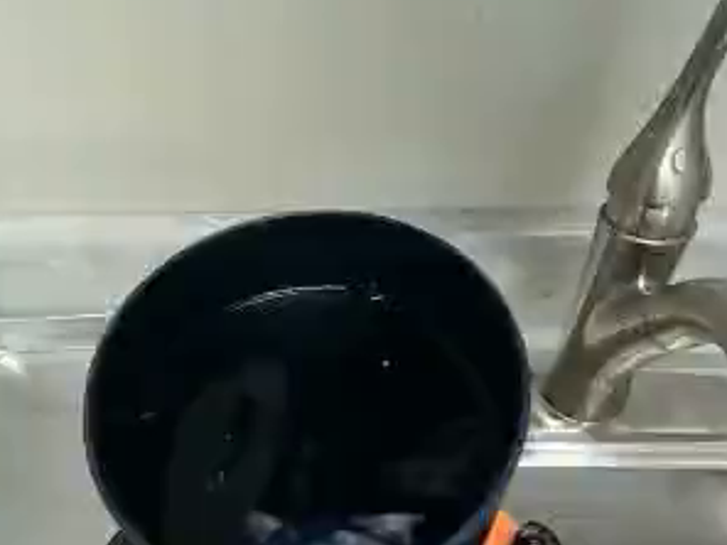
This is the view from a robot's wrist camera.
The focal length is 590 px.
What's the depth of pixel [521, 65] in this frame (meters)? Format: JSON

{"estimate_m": 0.391}

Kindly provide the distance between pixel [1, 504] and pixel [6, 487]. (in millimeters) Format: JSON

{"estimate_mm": 14}

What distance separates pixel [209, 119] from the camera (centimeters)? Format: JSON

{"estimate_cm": 41.6}

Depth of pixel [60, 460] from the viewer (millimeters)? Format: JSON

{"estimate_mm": 384}

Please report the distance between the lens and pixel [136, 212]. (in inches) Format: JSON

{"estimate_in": 18.1}

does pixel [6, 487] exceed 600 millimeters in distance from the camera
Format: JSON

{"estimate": false}

